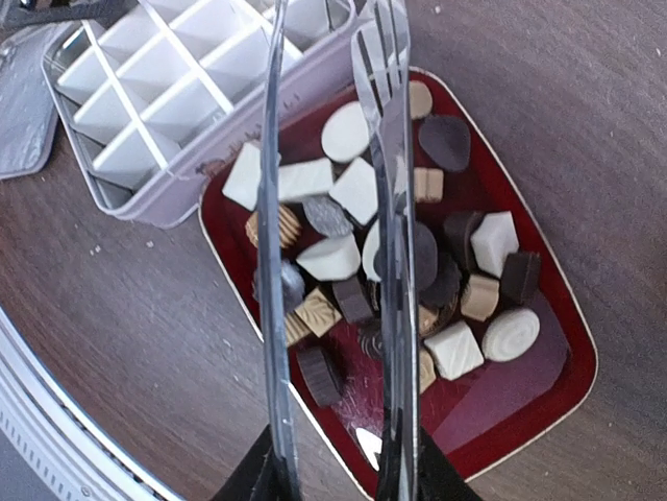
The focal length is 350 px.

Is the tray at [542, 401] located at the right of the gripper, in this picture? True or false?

True.

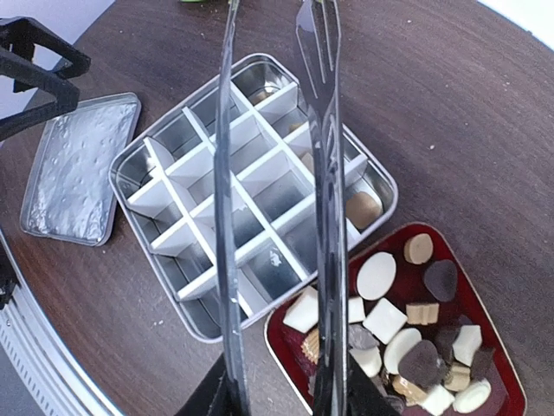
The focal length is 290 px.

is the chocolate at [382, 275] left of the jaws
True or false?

False.

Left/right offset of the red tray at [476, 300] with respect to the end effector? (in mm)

right 160

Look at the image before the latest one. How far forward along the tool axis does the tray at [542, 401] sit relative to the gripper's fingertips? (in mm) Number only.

72

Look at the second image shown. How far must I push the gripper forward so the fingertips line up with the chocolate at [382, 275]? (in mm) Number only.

115

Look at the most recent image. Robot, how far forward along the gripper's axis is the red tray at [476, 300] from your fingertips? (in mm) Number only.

89

